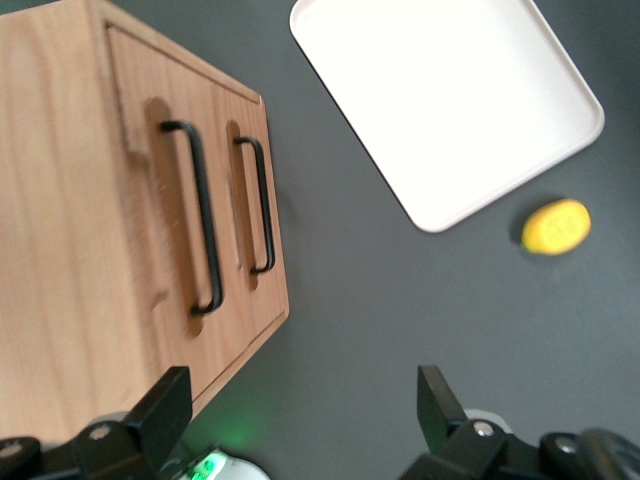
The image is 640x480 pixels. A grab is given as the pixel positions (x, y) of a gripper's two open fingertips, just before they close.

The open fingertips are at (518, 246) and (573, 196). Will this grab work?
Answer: Yes

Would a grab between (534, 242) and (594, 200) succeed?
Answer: No

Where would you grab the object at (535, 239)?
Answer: [[530, 200], [574, 251]]

